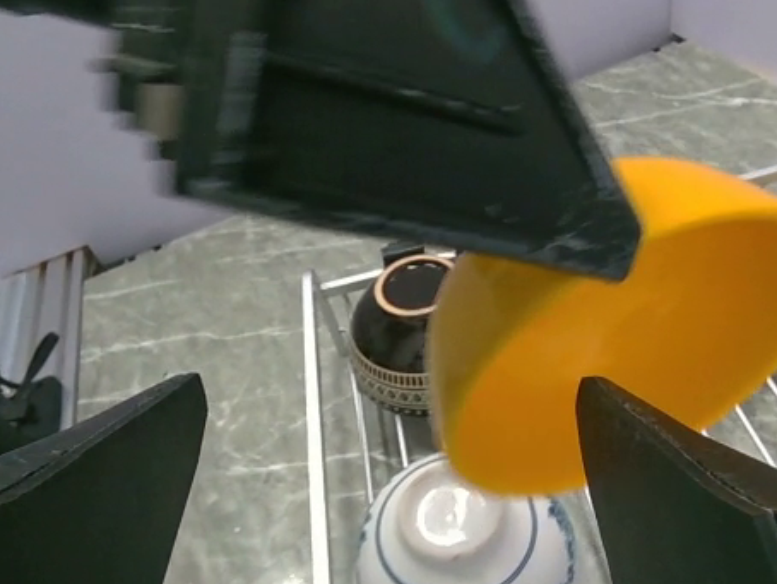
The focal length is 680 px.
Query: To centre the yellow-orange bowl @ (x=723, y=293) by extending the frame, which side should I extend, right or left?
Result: right
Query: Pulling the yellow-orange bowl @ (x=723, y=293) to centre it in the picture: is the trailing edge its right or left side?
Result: right
